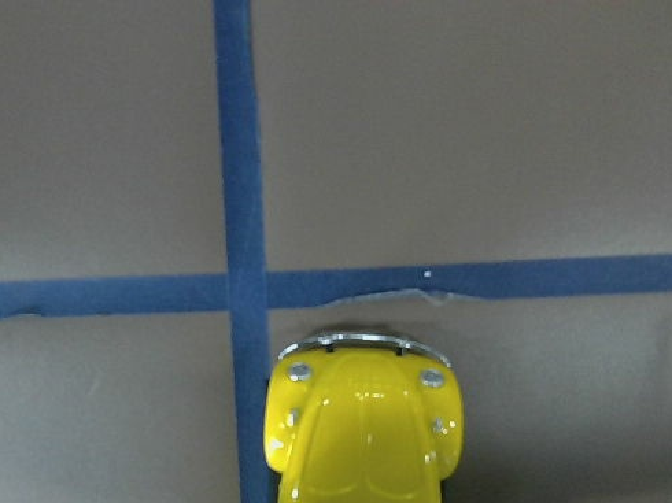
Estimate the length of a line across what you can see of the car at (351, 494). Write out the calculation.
True size ≈ 3.4 cm
Opposite edges: (279, 494), (440, 494)
Apparent size = 440 − 279 = 161 px
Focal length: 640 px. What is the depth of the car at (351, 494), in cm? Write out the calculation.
Distance from the camera = focal length × true size ÷ apparent size = 640 × 3.4 ÷ 161 = 13.5 cm
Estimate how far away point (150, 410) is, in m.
0.172
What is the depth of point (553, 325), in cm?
16.7
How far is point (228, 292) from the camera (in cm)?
16.7
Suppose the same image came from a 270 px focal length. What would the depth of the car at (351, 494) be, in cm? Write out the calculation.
Distance from the camera = focal length × true size ÷ apparent size = 270 × 3.4 ÷ 161 = 5.7 cm
